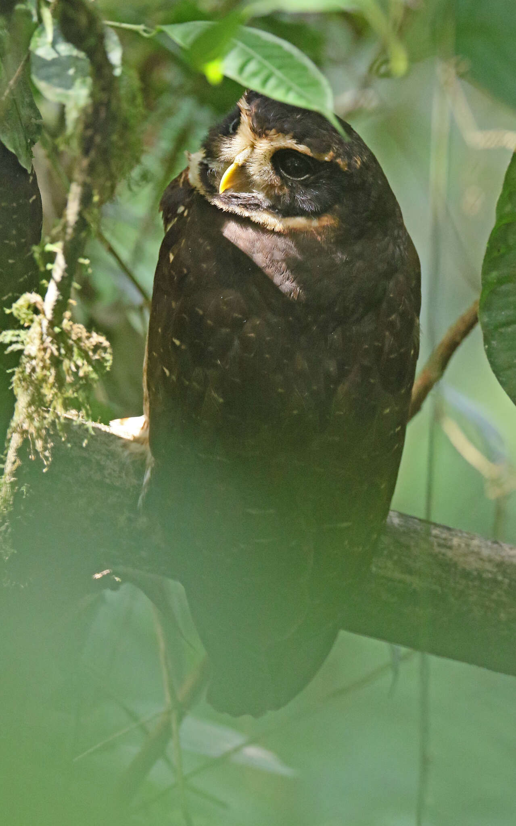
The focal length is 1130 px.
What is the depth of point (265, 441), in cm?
63.5
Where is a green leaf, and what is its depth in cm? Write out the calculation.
Pixel: (267, 67)
Opposite edges: (163, 26), (333, 100)
Apparent size = sqrt((333 - 163)**2 + (100 - 26)**2) = 185 px
Physical size ~ 8.5 cm
Depth = focal length * physical size / apparent size = 1130 * 8.5 / 185 = 51.9 cm
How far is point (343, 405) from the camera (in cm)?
63.9
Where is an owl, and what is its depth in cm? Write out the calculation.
Pixel: (278, 388)
Opposite edges: (263, 710), (293, 106)
Apparent size = sqrt((293 - 263)**2 + (710 - 106)**2) = 605 px
Physical size ~ 34.9 cm
Depth = focal length * physical size / apparent size = 1130 * 34.9 / 605 = 65.2 cm
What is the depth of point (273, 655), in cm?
68.2
